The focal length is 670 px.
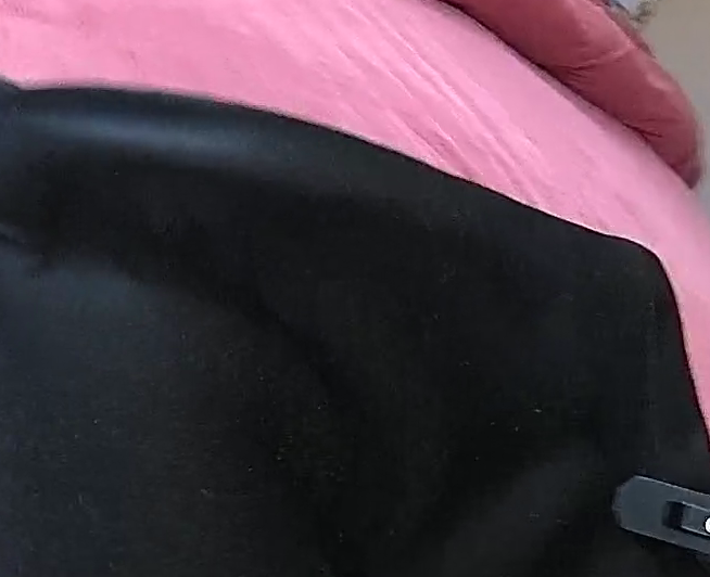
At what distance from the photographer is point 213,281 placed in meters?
0.132

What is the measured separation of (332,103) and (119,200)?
30.6cm

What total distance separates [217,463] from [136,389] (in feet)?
0.060

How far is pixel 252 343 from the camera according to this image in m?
0.129

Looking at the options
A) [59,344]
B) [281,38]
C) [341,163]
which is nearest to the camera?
[59,344]

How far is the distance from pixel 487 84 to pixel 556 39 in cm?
49.2

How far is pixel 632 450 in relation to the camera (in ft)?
0.652

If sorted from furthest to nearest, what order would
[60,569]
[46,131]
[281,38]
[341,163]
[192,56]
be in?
[281,38], [192,56], [341,163], [46,131], [60,569]

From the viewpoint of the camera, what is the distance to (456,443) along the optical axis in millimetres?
163

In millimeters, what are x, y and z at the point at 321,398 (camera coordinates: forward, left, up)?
(137, 7, -22)

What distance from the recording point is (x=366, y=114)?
17.04 inches

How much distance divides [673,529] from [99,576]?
15.9cm

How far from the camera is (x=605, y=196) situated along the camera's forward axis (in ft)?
2.275

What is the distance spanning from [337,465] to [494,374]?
62 millimetres

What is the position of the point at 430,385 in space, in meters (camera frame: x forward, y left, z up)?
(0.162, -0.019, -0.023)

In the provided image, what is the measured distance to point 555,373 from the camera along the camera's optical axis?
7.55 inches

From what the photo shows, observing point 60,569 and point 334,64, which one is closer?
point 60,569

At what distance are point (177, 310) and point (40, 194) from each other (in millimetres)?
36

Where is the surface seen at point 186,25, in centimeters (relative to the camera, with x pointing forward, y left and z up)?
(39.4, 9.5, 16.9)

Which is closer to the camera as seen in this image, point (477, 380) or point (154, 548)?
point (154, 548)

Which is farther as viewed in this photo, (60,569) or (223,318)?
(223,318)

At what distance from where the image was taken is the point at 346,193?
0.156m

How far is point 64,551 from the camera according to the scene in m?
0.081
